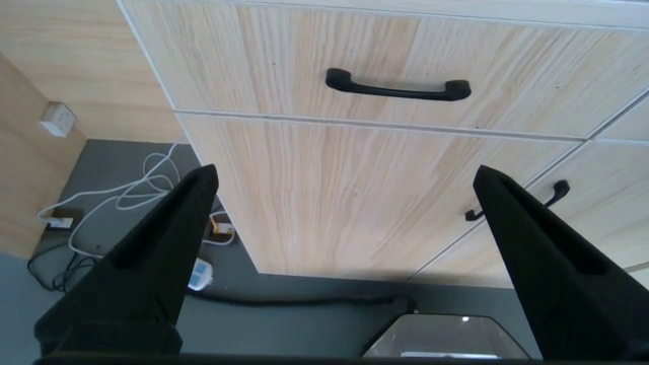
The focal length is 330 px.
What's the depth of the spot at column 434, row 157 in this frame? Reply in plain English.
Maybe 39.5 cm.
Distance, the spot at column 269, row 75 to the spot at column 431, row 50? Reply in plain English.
The distance is about 13.3 cm.
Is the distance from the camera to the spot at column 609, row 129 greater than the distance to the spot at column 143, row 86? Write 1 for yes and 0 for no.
0
